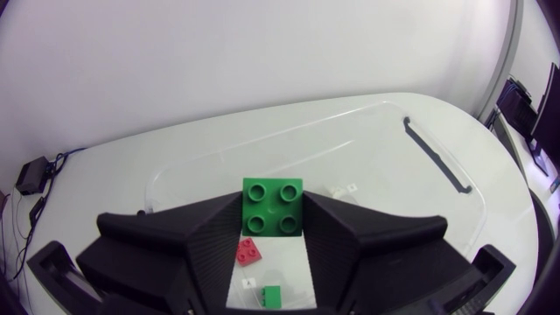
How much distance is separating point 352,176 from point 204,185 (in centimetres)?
27.6

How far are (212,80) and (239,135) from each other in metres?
0.139

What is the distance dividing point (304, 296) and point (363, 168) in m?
0.255

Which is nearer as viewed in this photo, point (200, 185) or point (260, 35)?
point (200, 185)

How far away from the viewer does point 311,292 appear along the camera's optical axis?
0.211m

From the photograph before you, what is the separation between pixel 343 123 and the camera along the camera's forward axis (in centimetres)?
19.5

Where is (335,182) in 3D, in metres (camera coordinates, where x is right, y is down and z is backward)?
(0.113, 0.071, -0.335)

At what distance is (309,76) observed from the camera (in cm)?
47.2

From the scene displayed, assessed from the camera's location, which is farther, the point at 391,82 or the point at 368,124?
the point at 391,82

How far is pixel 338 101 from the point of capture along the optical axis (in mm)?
513

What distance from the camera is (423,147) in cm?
18.2

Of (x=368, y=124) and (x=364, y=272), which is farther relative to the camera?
(x=368, y=124)

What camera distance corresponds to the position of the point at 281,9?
13.22 inches

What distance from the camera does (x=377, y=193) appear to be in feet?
1.032

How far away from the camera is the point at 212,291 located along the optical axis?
0.052 m

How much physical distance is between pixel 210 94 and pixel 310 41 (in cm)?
26.2

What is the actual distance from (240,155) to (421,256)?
0.148 metres

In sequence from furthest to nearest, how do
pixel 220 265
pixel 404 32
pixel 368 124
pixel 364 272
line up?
pixel 404 32 > pixel 368 124 > pixel 220 265 > pixel 364 272

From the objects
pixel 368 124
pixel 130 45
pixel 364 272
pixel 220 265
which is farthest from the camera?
pixel 130 45

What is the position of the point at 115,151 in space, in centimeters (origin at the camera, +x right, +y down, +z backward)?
(-40.1, 2.4, -39.6)

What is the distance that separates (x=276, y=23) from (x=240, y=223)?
39.1 centimetres

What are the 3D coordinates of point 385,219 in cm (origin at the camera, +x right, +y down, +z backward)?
(3.5, 2.4, -5.1)

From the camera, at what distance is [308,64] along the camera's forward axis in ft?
1.464
